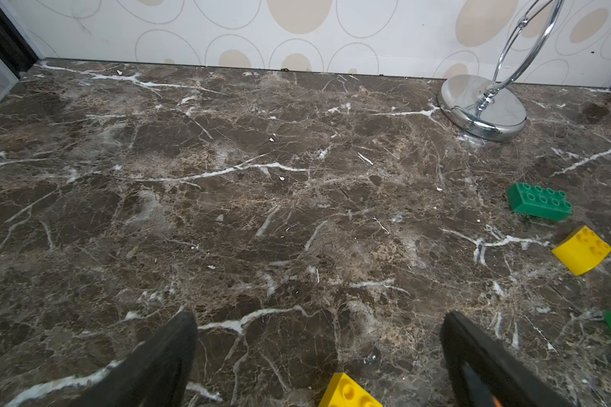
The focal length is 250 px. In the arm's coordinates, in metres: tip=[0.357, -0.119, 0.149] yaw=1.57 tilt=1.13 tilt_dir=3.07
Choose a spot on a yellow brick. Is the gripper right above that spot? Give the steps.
Yellow brick: at (581, 251)
Going straight down, the gripper lands at: (294, 360)
Offset right in the picture: about 0.317 m
Offset up in the picture: about 0.096 m
Picture right, in the arm's axes = (cos(yaw), sin(yaw)) = (cos(1.57), sin(1.57)) = (0.001, 1.000)
Picture up, in the arm's axes = (-sin(yaw), cos(yaw)) = (-1.000, 0.001)
Move = offset right * picture right + offset up * picture up = 0.317 * (0.001, 1.000) + 0.096 * (-1.000, 0.001) = (-0.096, 0.317) m
Goal = tip + move = (0.357, -0.119) + (-0.096, 0.317) = (0.261, 0.198) m
Distance to move = sqrt((-0.096)^2 + 0.317^2) = 0.331 m
Lined up (within 0.02 m)? 0.331 >= 0.02, so no
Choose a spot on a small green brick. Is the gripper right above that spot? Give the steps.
Small green brick: at (535, 200)
Going straight down, the gripper lands at: (294, 360)
Offset right in the picture: about 0.294 m
Offset up in the picture: about 0.158 m
Picture right, in the arm's axes = (cos(yaw), sin(yaw)) = (cos(1.57), sin(1.57)) = (0.001, 1.000)
Picture up, in the arm's axes = (-sin(yaw), cos(yaw)) = (-1.000, 0.001)
Move = offset right * picture right + offset up * picture up = 0.294 * (0.001, 1.000) + 0.158 * (-1.000, 0.001) = (-0.158, 0.294) m
Goal = tip + move = (0.357, -0.119) + (-0.158, 0.294) = (0.199, 0.175) m
Distance to move = sqrt((-0.158)^2 + 0.294^2) = 0.334 m
Lined up (within 0.02 m)? 0.334 >= 0.02, so no
